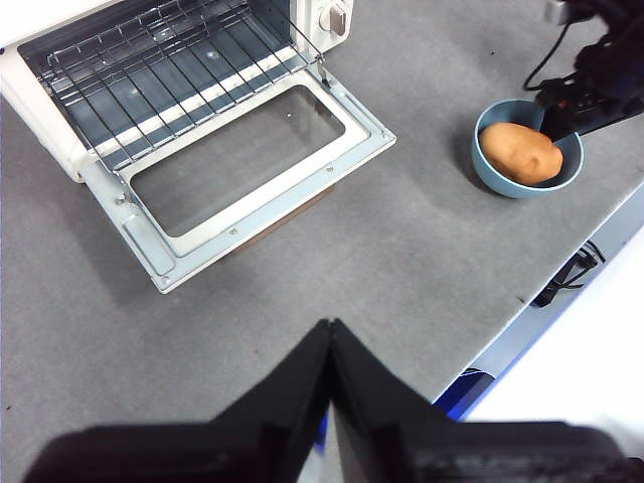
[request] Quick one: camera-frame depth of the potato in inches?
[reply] About 19.2 inches
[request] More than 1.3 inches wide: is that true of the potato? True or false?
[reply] True
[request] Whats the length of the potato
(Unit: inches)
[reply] About 3.6 inches
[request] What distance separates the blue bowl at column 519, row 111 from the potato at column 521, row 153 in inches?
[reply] About 2.8 inches
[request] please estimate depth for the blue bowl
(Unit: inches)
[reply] About 20.8 inches
